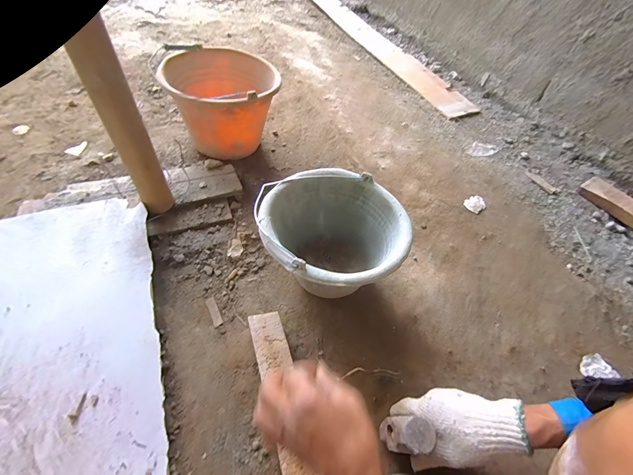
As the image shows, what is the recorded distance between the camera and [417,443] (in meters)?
0.37

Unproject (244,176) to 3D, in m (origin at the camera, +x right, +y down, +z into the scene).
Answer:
(-0.190, -0.162, 0.801)

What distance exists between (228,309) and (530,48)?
1274mm

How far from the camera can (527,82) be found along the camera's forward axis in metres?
1.06

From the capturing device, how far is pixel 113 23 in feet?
4.39

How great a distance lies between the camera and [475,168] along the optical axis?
0.90 metres

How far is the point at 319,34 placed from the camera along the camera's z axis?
1467mm

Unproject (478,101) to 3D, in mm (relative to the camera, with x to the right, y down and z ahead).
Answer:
(624, -525, 1174)

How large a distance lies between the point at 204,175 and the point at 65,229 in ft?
0.97

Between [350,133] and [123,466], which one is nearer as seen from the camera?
[123,466]

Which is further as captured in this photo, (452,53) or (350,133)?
(452,53)

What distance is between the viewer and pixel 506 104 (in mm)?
1140

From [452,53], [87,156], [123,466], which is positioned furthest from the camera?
[452,53]

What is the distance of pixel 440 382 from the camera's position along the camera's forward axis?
0.53 m

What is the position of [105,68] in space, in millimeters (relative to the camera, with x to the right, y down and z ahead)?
(-311, -248, 448)

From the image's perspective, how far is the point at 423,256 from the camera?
675 millimetres

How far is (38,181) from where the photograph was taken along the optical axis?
73.5 centimetres

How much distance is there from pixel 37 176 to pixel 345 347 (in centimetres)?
84.4

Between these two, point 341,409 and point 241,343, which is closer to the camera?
point 341,409

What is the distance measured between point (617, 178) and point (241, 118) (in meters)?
1.10

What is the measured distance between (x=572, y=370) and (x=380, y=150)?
2.210 feet

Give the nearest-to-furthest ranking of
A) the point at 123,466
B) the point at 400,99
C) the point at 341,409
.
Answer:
the point at 341,409 → the point at 123,466 → the point at 400,99

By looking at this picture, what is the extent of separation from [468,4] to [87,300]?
1.58m
